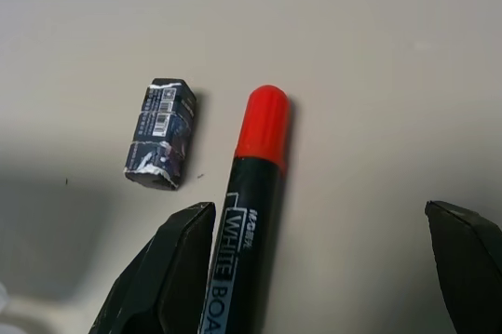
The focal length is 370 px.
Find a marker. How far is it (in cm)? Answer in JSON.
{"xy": [228, 317], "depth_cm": 10.6}
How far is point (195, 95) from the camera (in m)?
0.15
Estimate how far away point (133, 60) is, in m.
0.17
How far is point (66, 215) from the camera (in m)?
0.14
